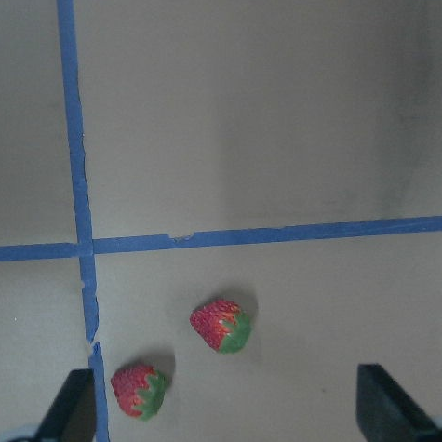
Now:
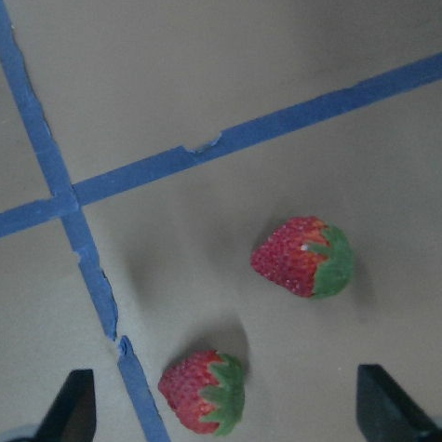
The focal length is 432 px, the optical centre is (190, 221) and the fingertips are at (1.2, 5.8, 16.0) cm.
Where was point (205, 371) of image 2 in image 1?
[143, 378]
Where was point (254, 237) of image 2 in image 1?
[197, 302]
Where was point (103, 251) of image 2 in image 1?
[100, 285]
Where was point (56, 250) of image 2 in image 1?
[70, 277]
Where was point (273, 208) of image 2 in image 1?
[213, 288]
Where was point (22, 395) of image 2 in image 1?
[21, 363]
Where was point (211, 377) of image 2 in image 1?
[145, 383]
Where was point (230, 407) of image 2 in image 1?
[152, 404]
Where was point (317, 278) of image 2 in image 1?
[223, 342]
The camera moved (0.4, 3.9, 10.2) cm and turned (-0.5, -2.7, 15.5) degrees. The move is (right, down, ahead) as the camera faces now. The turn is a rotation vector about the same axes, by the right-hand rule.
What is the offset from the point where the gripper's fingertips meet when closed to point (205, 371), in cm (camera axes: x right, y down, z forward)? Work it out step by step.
In image 1: (143, 378)
Lens distortion: small
Corrected for the turn = (143, 378) rotated by (0.5, 2.7, -15.5) degrees = (206, 378)
Shift in y = 378 - 371 = 7 px, too small to triangulate
Depth ≈ 16.8 cm
Right of the camera = (x - centre x) · depth / focal length = (205 - 190) · 16.8 / 432 = 0.6 cm
Down from the camera = (y - centre y) · depth / focal length = (371 - 221) · 16.8 / 432 = 5.8 cm
From the fingertips = (right, down, depth) - fingertips = (0.6, 5.8, 16.8) - (1.2, 5.8, 16.0) = (-0.6, 0.0, 0.8) cm
Is that point where the fingertips would close? maybe
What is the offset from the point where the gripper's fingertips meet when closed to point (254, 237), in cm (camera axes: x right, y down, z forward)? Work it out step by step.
In image 1: (197, 302)
Lens distortion: small
Corrected for the turn = (197, 302) rotated by (0.5, 2.7, -15.5) degrees = (238, 291)
Shift in y = 291 - 237 = 54 px
Pixels from centre = 291 - 221 = 70 px
Depth = (focal length · move down - pixels from centre · move ahead) / shift = (432 · 3.9 - 70 · 10.2) / 54 = (1684.8 - 714) / 54 = 970.8 / 54 = 18.0 cm
Right of the camera = (x - centre x) · depth / focal length = (254 - 190) · 18.0 / 432 = 2.7 cm
Down from the camera = (y - centre y) · depth / focal length = (237 - 221) · 18.0 / 432 = 0.7 cm
From the fingertips = (right, down, depth) - fingertips = (2.7, 0.7, 18.0) - (1.2, 5.8, 16.0) = (1.5, -5.1, 2.0) cm
Is that point where the fingertips would close? no
